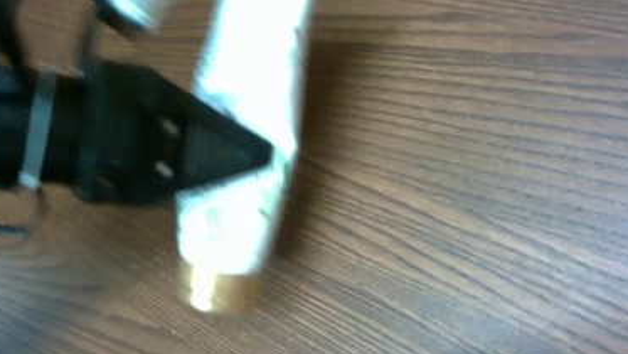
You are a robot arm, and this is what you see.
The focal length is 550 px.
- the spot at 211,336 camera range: 39 centimetres
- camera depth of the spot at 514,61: 35 centimetres
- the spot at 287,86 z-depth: 30 centimetres
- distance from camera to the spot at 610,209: 32 centimetres
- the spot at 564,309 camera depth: 31 centimetres
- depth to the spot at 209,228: 31 centimetres
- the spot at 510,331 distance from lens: 32 centimetres
